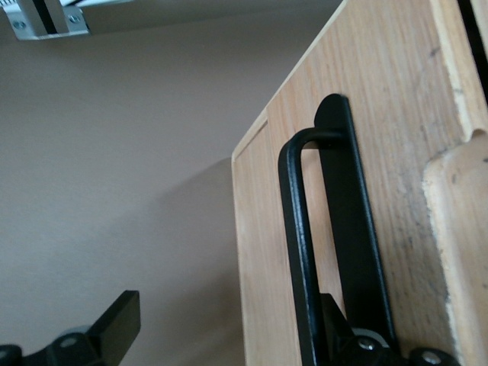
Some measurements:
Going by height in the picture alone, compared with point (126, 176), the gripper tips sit lower.
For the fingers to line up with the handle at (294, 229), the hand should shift 1.3 in to the right.
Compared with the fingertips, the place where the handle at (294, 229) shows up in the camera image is higher.
